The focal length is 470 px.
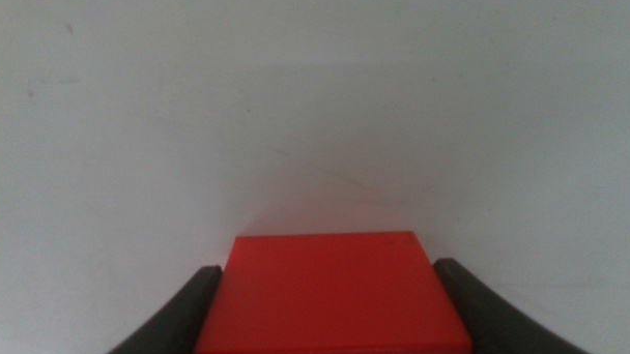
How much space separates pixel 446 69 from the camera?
0.120 metres

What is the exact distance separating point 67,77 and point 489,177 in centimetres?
11.3

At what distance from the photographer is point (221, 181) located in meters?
0.127

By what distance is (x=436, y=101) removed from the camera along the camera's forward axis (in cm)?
12.2

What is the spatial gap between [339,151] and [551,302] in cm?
7.9

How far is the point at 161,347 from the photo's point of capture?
80mm

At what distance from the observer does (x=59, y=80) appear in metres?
0.120

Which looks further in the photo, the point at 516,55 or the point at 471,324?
the point at 516,55

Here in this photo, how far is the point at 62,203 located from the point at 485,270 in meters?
0.119

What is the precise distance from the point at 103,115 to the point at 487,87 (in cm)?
9.9

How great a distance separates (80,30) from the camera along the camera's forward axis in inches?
4.61

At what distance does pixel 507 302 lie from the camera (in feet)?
0.300

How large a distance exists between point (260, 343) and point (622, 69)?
11.2cm

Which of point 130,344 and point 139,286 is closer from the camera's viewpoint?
point 130,344

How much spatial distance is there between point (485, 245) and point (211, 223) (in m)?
0.077

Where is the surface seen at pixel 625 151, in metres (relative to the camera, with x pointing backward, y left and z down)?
(-0.126, -0.084, -0.007)

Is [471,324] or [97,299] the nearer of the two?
[471,324]

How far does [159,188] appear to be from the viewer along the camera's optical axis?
12.8 cm

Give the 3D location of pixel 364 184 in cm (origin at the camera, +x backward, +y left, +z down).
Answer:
(-12.7, -1.3, 0.2)

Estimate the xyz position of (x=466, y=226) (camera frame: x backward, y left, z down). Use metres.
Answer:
(-0.131, -0.042, 0.014)

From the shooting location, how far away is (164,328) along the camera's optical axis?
0.087 metres
